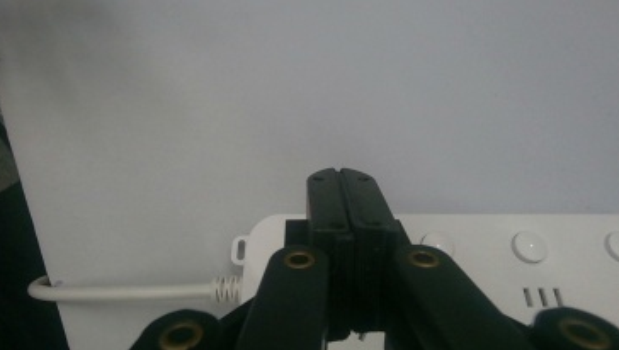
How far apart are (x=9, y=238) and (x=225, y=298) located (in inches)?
9.67

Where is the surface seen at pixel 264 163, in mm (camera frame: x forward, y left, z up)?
(233, 28, 7)

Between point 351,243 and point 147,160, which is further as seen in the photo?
point 147,160

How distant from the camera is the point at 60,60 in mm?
277

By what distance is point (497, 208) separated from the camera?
0.220m

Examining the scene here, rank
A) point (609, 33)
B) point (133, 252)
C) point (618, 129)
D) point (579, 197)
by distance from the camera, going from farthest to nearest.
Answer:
point (609, 33) > point (618, 129) > point (579, 197) > point (133, 252)

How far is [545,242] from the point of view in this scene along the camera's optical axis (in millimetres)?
175

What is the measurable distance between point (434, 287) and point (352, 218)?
0.075 ft

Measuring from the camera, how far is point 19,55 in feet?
0.918

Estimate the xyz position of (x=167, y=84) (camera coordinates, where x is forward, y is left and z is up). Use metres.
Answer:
(0.266, 0.104, 0.066)

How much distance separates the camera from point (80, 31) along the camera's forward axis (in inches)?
11.55

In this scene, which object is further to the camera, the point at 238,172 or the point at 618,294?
the point at 238,172

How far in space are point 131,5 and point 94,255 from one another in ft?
0.725

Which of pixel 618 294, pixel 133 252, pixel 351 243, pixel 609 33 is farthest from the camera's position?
pixel 609 33

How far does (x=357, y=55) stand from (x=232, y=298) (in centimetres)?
19.9

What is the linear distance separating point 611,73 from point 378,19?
174 millimetres

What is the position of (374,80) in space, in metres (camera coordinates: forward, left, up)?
(0.269, -0.047, 0.068)

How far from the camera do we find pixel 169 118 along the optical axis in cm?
25.0

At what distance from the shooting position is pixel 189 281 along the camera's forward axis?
196 millimetres

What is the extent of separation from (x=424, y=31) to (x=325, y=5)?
0.274 feet

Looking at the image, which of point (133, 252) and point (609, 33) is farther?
point (609, 33)

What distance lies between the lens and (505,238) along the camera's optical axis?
0.176 metres

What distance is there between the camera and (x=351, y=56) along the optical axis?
0.281 m
